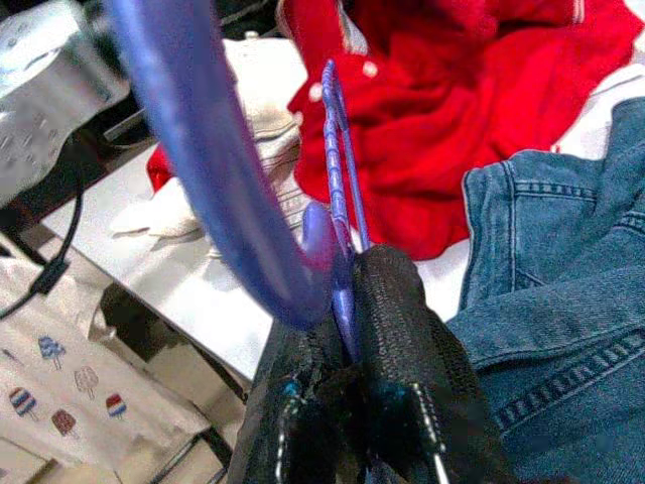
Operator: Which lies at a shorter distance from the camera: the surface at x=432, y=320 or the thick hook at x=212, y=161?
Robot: The thick hook at x=212, y=161.
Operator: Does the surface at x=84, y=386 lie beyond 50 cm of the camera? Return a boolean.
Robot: True
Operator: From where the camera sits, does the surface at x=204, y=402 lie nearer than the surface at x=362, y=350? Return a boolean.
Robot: False
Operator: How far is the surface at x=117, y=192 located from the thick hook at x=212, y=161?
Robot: 49.8 cm.
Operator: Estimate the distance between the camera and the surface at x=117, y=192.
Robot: 48.2 cm.
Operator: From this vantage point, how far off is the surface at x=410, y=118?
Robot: 31.0 cm.
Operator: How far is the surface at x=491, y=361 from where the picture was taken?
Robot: 17.2 cm.
